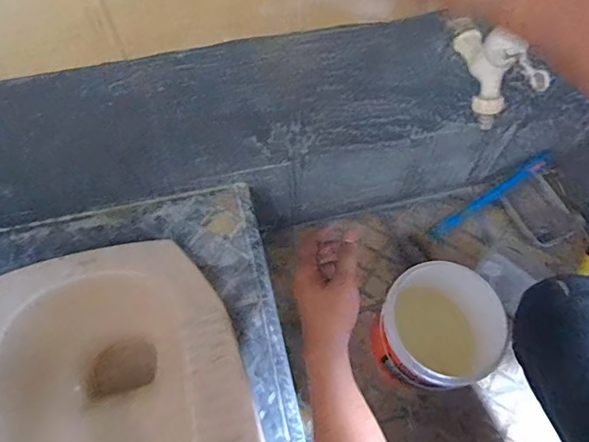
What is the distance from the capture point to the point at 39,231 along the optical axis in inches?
27.39

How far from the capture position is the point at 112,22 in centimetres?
44.9

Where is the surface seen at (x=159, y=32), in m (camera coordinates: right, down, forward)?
(-0.141, -0.196, 0.473)

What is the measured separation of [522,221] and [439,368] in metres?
0.342

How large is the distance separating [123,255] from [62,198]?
5.51 inches

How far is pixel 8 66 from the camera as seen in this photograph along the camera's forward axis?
0.464 metres

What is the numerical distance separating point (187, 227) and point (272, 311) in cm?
18.8

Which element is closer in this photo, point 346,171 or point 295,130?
point 295,130

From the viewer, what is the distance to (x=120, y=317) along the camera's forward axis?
0.742 meters

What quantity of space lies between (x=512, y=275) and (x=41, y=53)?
85.5 cm

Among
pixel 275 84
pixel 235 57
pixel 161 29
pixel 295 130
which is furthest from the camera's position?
pixel 295 130

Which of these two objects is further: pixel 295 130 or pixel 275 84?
pixel 295 130

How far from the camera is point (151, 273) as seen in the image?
25.47 inches

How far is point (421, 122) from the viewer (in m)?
0.735

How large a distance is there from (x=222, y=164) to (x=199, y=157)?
0.040 metres

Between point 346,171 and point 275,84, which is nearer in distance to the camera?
point 275,84

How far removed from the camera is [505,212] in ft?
3.013

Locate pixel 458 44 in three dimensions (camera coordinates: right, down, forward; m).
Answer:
(0.186, -0.200, 0.516)

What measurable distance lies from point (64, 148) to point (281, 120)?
288 millimetres

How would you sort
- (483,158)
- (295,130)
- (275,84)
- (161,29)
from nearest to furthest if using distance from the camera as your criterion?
(161,29)
(275,84)
(295,130)
(483,158)

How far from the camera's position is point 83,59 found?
0.475 metres

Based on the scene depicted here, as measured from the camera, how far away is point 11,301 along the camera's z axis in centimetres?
61.3

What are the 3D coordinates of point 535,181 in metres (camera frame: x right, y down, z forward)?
(0.486, -0.081, 0.918)
